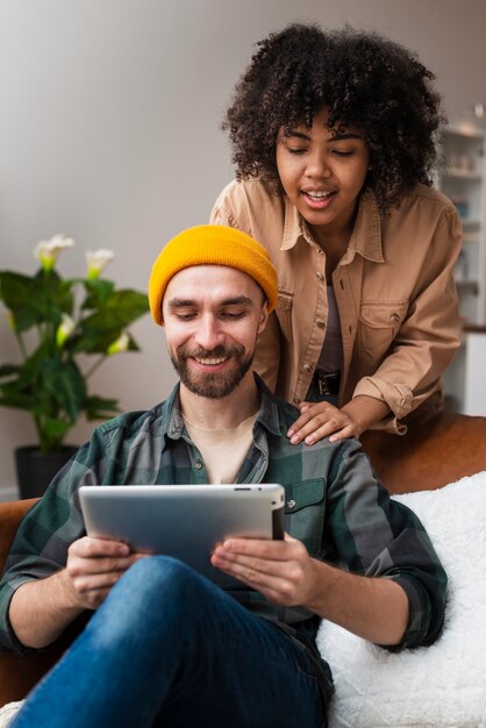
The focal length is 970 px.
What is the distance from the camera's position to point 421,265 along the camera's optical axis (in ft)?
6.77

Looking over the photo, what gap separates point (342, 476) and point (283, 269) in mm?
600

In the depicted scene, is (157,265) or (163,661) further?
(157,265)

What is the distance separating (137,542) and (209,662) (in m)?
0.18

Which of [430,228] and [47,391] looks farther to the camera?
[47,391]

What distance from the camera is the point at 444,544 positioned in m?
1.61

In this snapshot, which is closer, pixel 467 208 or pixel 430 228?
pixel 430 228

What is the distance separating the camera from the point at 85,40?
479cm

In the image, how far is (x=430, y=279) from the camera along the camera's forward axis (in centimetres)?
211

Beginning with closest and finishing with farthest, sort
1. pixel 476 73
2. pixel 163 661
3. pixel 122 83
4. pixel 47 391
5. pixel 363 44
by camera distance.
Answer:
pixel 163 661
pixel 363 44
pixel 47 391
pixel 122 83
pixel 476 73

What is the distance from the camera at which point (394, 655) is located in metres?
1.43

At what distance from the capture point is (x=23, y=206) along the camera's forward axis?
15.2 feet

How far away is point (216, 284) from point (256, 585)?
55cm

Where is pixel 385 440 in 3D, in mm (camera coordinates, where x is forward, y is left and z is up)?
(1965, -288, -154)

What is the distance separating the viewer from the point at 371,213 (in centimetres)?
203

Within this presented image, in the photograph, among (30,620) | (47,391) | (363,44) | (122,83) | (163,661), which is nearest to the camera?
(163,661)

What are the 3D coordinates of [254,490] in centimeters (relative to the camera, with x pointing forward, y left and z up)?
(116, -1, -15)

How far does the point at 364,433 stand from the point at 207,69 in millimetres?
3748

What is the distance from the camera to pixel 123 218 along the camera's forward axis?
4.98m

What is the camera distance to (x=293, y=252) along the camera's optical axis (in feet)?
6.70

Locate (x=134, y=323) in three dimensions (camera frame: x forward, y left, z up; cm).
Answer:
(512, 57, 21)

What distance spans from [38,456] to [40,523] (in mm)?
2756

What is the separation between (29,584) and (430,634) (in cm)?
60
